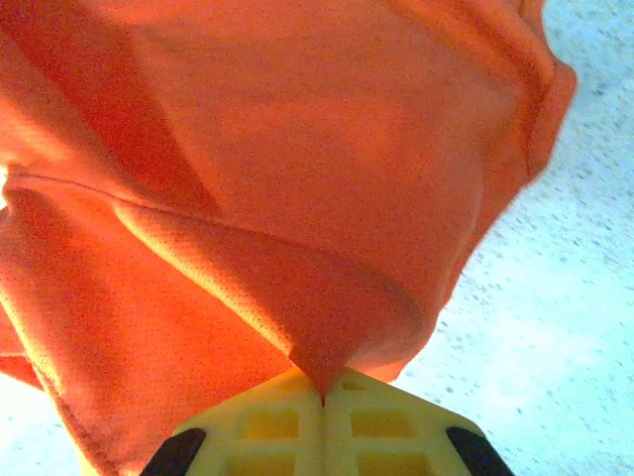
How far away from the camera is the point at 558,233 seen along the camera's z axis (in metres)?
0.239

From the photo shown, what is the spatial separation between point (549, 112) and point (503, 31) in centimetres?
5.3

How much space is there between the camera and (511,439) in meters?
0.253

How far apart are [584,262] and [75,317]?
273 mm

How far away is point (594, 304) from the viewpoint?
0.246 metres

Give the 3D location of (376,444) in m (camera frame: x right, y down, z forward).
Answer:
(0.009, 0.031, 0.059)

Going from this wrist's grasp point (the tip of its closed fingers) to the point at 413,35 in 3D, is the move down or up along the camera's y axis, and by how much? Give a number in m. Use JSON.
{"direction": "up", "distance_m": 0.143}

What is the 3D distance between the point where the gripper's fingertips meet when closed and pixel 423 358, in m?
0.168

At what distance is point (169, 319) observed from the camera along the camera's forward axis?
0.119 meters

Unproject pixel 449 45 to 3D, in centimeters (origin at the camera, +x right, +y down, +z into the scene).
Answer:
(7.0, -10.6, 20.7)

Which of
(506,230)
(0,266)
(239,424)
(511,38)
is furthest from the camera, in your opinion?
(506,230)

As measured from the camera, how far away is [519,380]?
0.249 meters

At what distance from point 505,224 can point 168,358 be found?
0.672ft

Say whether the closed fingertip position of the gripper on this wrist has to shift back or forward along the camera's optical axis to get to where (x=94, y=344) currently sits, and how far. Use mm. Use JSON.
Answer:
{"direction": "forward", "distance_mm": 25}

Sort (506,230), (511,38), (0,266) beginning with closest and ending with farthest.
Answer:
1. (0,266)
2. (511,38)
3. (506,230)

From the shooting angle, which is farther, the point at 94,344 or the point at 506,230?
the point at 506,230

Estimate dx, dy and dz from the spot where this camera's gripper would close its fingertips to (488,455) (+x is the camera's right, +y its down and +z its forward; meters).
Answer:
(0.023, -0.004, -0.038)

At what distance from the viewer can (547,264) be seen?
0.241 metres

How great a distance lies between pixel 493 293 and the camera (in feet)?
0.792

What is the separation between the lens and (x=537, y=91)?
21.8 centimetres

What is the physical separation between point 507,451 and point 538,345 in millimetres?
74

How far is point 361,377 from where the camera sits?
0.082m

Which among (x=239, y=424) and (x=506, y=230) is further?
(x=506, y=230)

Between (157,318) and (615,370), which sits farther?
(615,370)

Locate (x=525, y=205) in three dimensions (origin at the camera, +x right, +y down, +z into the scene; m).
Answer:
(0.127, -0.022, 0.236)

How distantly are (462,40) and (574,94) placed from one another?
0.250ft

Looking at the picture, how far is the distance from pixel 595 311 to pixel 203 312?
250 mm
